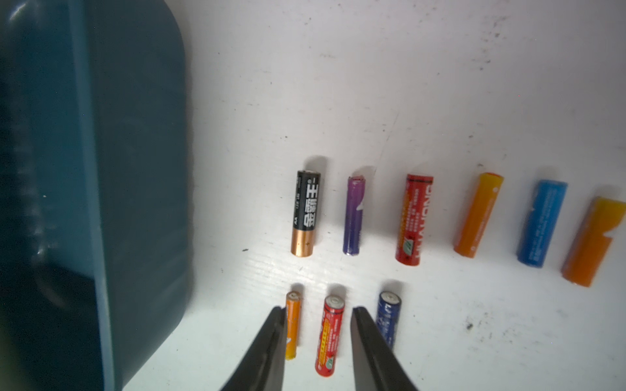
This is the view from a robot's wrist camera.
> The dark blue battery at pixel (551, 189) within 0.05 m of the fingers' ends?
no
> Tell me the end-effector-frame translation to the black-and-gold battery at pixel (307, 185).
0.004 m to the left, then 0.038 m up, then 0.049 m forward
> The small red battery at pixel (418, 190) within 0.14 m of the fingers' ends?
yes
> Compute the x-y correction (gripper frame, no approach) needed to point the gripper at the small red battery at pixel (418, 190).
0.053 m to the right, then 0.039 m up
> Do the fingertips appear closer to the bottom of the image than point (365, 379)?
no
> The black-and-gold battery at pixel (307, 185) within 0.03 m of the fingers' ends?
no
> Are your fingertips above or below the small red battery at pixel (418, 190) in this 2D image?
below
